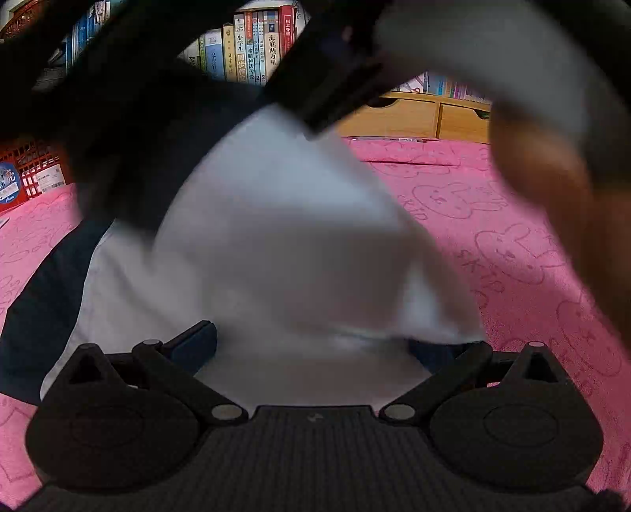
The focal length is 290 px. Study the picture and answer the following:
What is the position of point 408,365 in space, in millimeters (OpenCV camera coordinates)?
(41, 48, 119)

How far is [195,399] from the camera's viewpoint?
65 mm

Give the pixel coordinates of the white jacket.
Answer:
(276, 236)

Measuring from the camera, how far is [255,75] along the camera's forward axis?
1.253ft

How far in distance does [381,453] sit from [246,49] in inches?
18.76

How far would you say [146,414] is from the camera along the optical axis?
53mm

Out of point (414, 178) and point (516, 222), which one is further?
point (414, 178)

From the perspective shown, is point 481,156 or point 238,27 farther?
point 481,156

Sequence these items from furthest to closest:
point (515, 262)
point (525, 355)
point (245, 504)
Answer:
point (515, 262)
point (525, 355)
point (245, 504)

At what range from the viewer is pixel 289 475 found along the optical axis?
43 millimetres

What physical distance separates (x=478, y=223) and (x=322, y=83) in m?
0.214

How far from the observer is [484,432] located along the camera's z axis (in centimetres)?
4.8

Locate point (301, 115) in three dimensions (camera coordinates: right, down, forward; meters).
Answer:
(-0.005, -0.052, 0.100)

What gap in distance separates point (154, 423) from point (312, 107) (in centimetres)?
10.7

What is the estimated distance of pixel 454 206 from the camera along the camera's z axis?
0.266 metres

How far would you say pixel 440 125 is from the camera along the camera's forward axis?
0.446 meters

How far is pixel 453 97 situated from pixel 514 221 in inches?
12.53

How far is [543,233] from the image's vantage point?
0.764 feet
